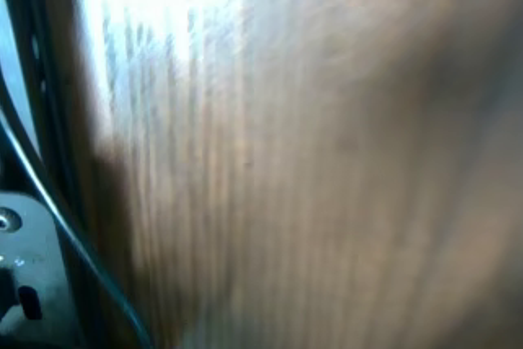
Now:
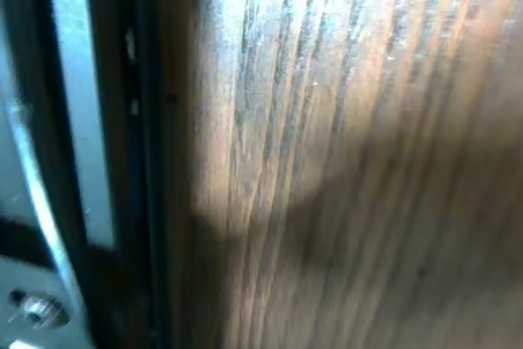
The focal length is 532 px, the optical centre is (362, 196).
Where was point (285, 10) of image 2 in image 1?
[127, 15]
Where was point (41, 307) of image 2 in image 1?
[2, 215]
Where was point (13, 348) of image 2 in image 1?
out of view
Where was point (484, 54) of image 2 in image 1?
[244, 22]
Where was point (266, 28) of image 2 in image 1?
[117, 28]
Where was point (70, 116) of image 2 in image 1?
[6, 89]
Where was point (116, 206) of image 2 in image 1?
[42, 145]
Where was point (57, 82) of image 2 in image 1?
out of view
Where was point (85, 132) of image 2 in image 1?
[16, 98]
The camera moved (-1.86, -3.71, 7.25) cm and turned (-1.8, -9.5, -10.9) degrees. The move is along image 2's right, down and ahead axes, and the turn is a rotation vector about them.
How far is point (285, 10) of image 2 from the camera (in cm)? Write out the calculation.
In image 1: (127, 15)
Lens distortion: small
Without the rotation = (127, 15) rotated by (1.8, 9.5, 10.9) degrees = (261, -26)
Shift in y = -26 − 10 = -36 px
Pixels from centre = -26 − 196 = -222 px
Depth = (focal length × move down − pixels from centre × move ahead) ÷ shift = (532 × (-3.71) − (-222) × 7.25) ÷ (-36) = (-1973.72 − (-1609.5)) ÷ (-36) = -364.22 ÷ (-36) = 10.1 cm
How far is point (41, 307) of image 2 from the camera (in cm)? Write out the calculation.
In image 1: (2, 215)
Lens distortion: small
Without the rotation = (2, 215) rotated by (1.8, 9.5, 10.9) degrees = (122, 143)
Shift in y = 143 − 307 = -164 px
Pixels from centre = 143 − 196 = -53 px
Depth = (focal length × move down − pixels from centre × move ahead) ÷ shift = (532 × (-3.71) − (-53) × 7.25) ÷ (-164) = (-1973.72 − (-384.25)) ÷ (-164) = -1589.47 ÷ (-164) = 9.7 cm
